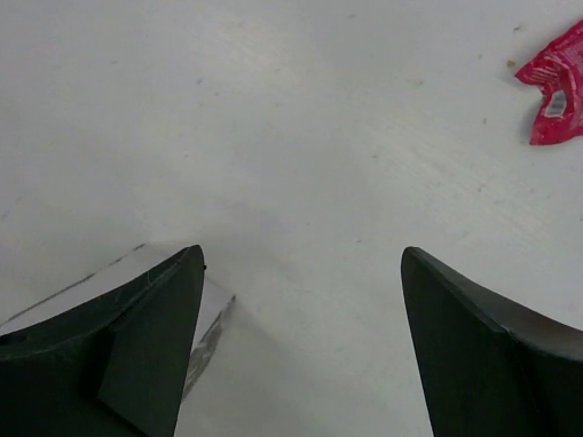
pixel (430,247) camera range - 37 cm.
distance pixel (219,414) to pixel (99,199) - 22 cm.
pixel (360,350) to pixel (430,247) dist - 11 cm.
distance from camera to pixel (360,350) - 39 cm.
camera range to pixel (233,233) - 39 cm.
pixel (99,199) behind pixel (33,412) (depth) - 35 cm.
pixel (517,339) camera depth - 7 cm.
camera depth of pixel (219,414) - 42 cm.
